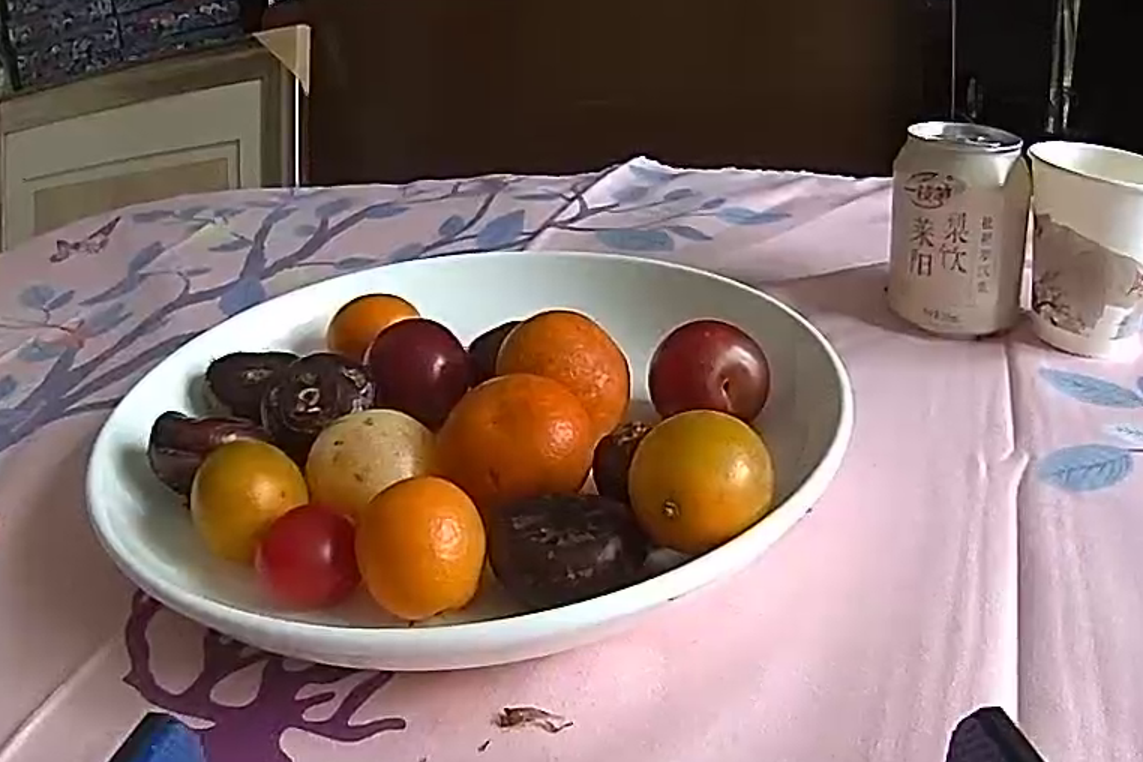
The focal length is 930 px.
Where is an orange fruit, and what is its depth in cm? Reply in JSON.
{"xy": [417, 537], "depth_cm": 23.0}
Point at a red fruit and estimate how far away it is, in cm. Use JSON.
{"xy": [708, 368], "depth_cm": 30.2}
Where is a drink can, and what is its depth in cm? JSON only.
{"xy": [959, 212], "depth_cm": 36.3}
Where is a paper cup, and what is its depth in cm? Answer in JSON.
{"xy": [1100, 206], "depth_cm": 32.5}
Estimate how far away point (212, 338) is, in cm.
35.9
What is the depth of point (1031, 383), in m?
0.35
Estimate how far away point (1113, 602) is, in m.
0.23
